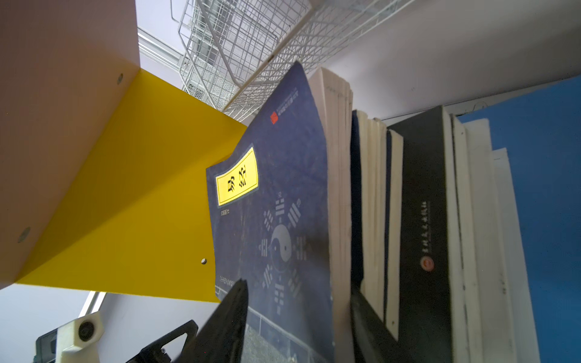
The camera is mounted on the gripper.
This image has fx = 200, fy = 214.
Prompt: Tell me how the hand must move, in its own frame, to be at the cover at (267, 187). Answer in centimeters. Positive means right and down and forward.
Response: (-1.5, -2.2, 5.2)

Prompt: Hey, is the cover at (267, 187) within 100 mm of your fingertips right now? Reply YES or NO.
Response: YES

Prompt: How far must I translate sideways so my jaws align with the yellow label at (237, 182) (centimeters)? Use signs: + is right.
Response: -4.6

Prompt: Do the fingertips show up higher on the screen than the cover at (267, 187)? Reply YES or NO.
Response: NO

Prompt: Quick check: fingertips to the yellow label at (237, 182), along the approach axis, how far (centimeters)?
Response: 9.2

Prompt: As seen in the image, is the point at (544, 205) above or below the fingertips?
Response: above

